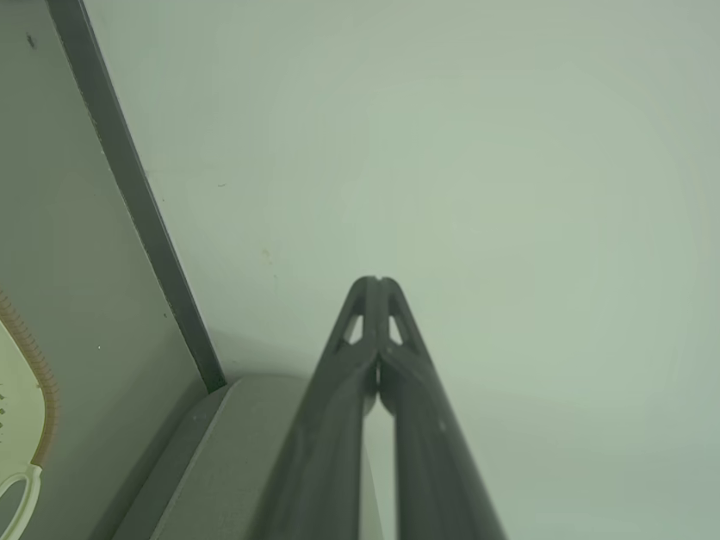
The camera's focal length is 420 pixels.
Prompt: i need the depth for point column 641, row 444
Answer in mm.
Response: 713 millimetres

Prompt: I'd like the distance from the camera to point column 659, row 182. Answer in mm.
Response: 546 millimetres

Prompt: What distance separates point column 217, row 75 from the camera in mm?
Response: 561 millimetres

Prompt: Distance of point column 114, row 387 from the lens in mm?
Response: 668 millimetres

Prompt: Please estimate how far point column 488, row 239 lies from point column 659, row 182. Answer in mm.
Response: 237 millimetres

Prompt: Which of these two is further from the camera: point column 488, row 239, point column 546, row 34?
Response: Point column 488, row 239

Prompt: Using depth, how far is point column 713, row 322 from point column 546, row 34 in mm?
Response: 484 millimetres

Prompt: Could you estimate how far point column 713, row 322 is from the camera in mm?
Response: 593 millimetres

